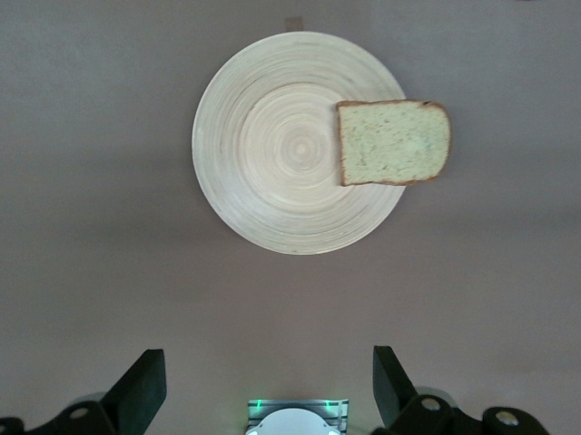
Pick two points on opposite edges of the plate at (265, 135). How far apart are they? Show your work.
Physical size ≈ 29.8 cm
Opposite edges: (298, 32), (298, 253)
Size in the image = 253 − 32 = 221 px
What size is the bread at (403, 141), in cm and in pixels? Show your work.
Physical size ≈ 13.9 cm
Opposite edges: (341, 144), (450, 140)
Size in the image = √((450 − 341)² + (144 − 140)²) = 109 px
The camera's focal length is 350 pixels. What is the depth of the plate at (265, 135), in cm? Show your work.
Depth = focal length × physical size ÷ size in the image = 350 × 29.8 ÷ 221 = 47.2 cm
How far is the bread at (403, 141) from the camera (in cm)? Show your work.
Depth = focal length × physical size ÷ size in the image = 350 × 13.9 ÷ 109 = 44.6 cm
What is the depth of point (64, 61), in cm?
47.3
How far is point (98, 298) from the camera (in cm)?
59.6
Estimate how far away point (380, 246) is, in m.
0.568
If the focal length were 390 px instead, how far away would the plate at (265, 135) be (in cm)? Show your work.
Depth = focal length × physical size ÷ size in the image = 390 × 29.8 ÷ 221 = 52.6 cm
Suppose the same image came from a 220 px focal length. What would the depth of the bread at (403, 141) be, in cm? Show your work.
Depth = focal length × physical size ÷ size in the image = 220 × 13.9 ÷ 109 = 28.1 cm
